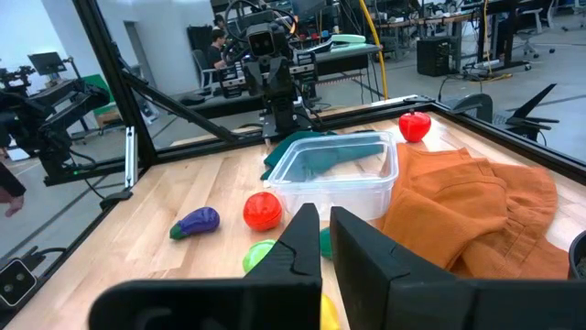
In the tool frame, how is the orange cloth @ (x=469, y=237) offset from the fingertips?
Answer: 5.7 inches to the right, 3.7 inches down, 5.0 inches forward
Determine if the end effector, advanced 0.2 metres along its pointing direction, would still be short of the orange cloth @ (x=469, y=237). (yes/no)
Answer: no
